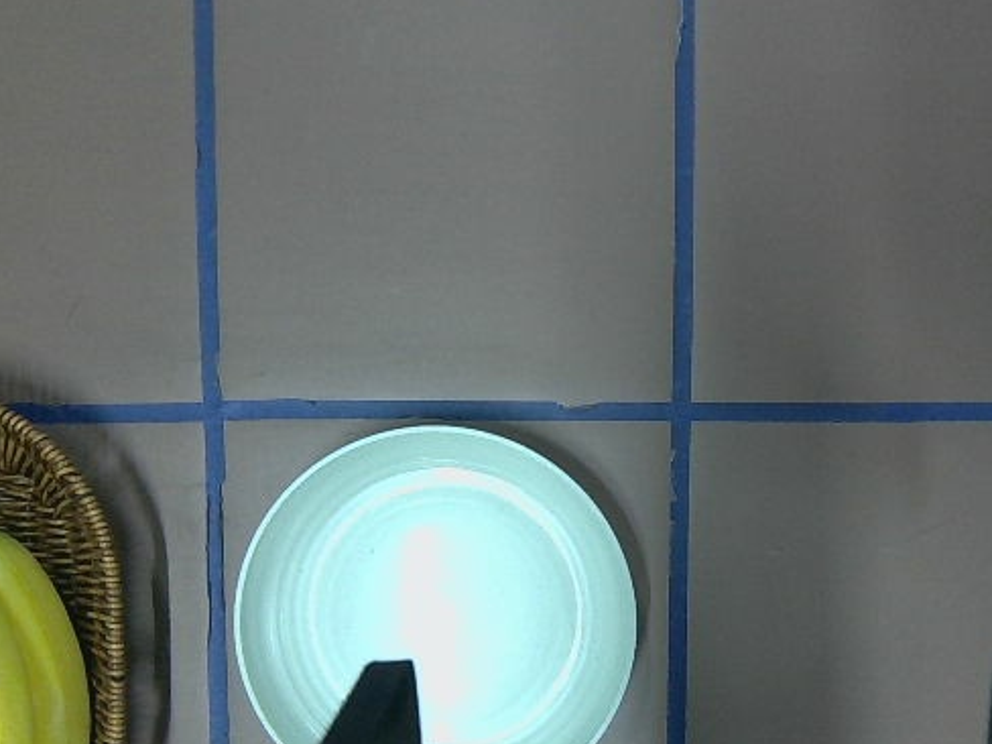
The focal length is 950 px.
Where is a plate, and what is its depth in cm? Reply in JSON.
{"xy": [436, 543], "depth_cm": 48.3}
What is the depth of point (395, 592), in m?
0.485
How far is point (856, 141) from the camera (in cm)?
48.0
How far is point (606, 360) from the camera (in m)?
0.485
